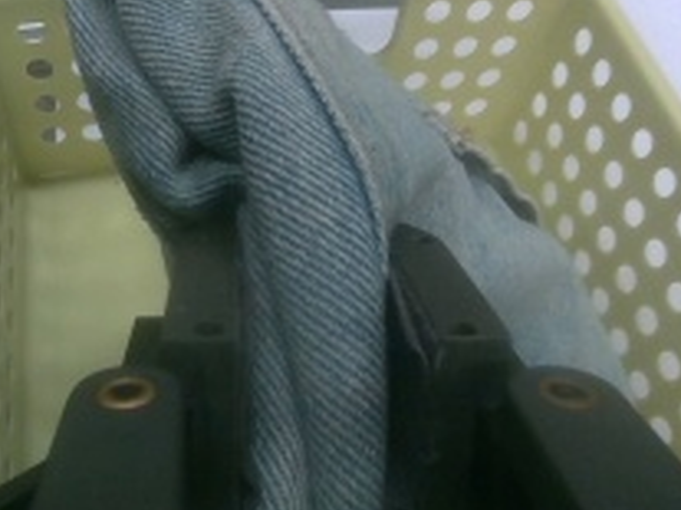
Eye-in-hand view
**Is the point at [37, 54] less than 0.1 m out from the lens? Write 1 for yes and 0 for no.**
0

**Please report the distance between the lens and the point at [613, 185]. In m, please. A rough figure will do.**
Around 0.25 m

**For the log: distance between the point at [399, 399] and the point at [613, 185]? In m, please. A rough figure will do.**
Around 0.18 m

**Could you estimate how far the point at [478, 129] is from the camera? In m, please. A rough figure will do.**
Around 0.30 m

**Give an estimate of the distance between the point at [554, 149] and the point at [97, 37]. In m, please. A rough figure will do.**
Around 0.21 m

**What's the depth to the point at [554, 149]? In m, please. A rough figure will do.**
Around 0.27 m

